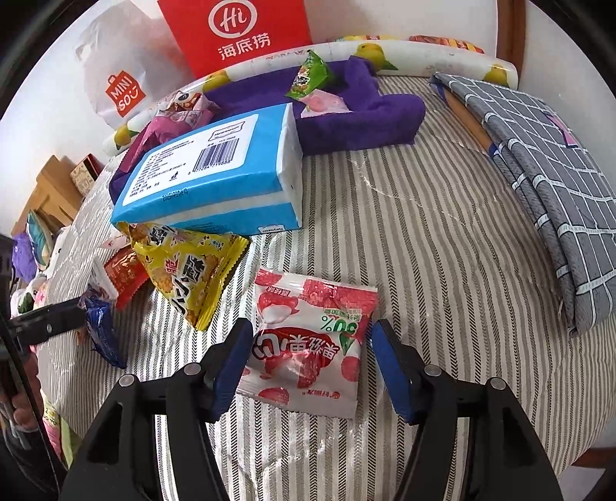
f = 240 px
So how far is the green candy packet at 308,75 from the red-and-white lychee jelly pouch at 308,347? Around 30.4 cm, point to point.
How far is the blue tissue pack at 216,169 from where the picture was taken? 12.4 cm or so.
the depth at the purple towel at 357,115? Somewhere near 16.6 cm.
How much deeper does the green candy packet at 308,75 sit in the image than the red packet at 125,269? I'd say 8.1 cm.
